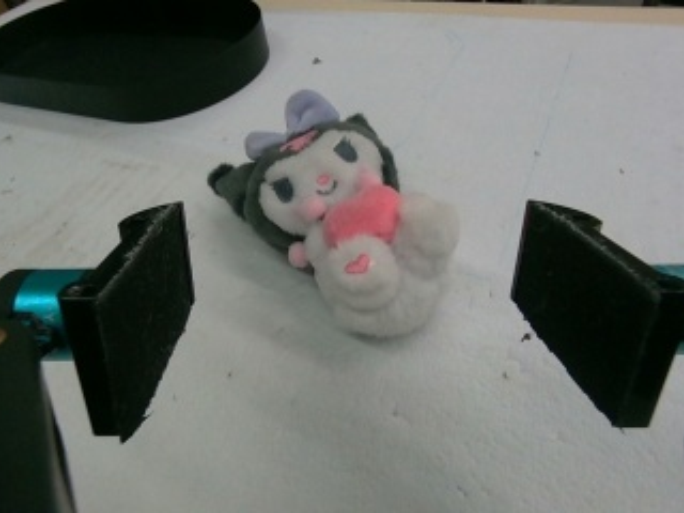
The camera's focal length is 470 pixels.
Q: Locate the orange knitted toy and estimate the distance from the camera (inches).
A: I can't tell, because I don't see any orange knitted toy.
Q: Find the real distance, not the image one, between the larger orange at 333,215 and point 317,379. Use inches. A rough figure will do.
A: I don't see the larger orange anywhere in the frame.
Q: What's the as-the-crow-flies distance from point 396,137 to point 67,229 (inches)? A rough figure will do.
A: About 8 inches, straight-line.
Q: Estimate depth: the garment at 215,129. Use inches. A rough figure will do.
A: No garment in view, so I can't say.
Q: Is the plush toy at 345,242 set back farther from the camera than point 424,187? Reply YES or NO.
A: NO.
